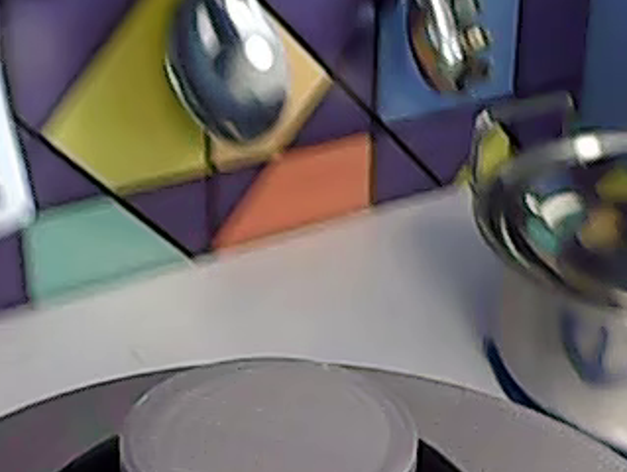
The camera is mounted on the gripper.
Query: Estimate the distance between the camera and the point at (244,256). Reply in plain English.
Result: Roughly 33.1 cm from the viewpoint.
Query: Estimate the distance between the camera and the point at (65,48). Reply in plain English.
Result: Roughly 28.2 cm from the viewpoint.
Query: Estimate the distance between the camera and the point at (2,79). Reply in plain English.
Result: Roughly 27.6 cm from the viewpoint.
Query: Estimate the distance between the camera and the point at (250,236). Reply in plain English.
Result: Roughly 33.5 cm from the viewpoint.
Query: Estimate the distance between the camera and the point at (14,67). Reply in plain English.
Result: Roughly 27.6 cm from the viewpoint.
